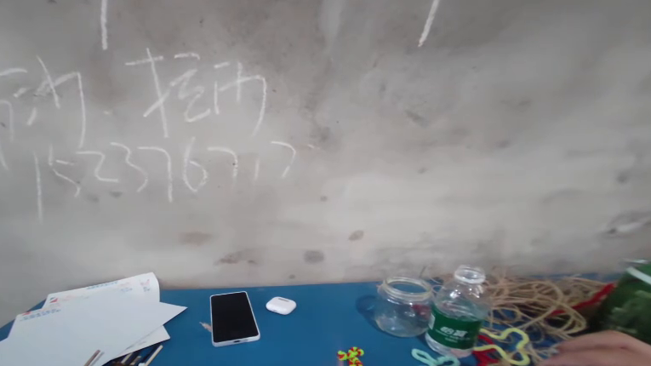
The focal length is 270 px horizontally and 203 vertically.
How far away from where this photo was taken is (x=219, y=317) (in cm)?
40.9

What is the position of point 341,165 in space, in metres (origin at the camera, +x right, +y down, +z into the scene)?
(0.028, -0.043, 0.580)

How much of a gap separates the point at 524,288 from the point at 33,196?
1023mm

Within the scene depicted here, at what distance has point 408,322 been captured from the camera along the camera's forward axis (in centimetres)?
44.2

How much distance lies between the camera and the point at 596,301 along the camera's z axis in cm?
45.6

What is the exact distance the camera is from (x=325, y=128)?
0.555 meters

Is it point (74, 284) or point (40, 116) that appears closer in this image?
point (40, 116)

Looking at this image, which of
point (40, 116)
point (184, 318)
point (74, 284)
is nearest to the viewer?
point (184, 318)

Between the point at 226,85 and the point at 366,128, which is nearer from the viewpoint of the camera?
the point at 226,85

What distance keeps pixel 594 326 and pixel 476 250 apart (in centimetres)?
26.9

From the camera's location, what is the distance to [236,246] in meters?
0.567

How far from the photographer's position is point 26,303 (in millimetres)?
477

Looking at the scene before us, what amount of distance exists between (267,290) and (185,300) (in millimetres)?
179

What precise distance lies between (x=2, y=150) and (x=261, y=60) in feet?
1.769

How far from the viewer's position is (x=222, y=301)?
0.466 meters

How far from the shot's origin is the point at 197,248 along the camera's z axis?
54.8 centimetres

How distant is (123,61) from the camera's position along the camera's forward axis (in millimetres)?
466

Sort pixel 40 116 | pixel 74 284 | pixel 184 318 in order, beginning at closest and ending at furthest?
pixel 184 318 → pixel 40 116 → pixel 74 284

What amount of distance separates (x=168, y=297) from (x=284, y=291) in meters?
0.261

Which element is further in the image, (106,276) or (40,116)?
(106,276)

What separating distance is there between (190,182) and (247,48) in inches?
12.43

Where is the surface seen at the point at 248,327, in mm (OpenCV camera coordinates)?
(-128, 327, 387)

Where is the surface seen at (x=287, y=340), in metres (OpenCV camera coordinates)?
(-0.055, 0.334, 0.366)
